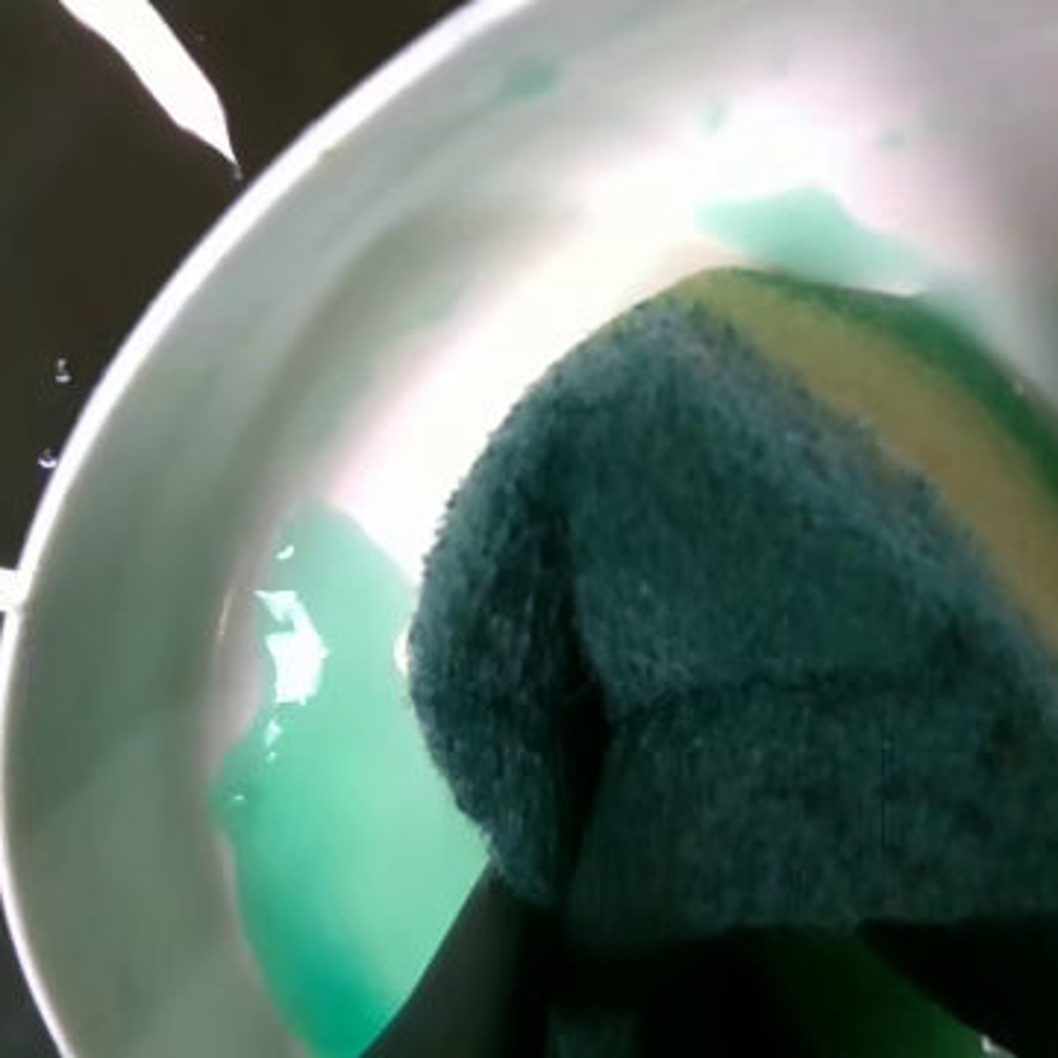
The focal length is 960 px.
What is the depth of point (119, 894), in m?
0.106
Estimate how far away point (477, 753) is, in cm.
7.8
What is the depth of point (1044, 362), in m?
0.078
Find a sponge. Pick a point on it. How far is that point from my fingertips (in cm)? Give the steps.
Where the fingertips would meet: pixel (590, 869), depth ≈ 9.5 cm
Sponge: pixel (780, 689), depth ≈ 7.1 cm
Forward = object depth - fingertip depth = 7.1 - 9.5 = -2.4 cm
Right of the fingertips ≈ 1.4 cm
Down from the fingertips ≈ -2.2 cm
Total distance = √(forward² + right² + down²) = √((-2.4)² + 1.4² + (-2.2)²) = 3.5 cm
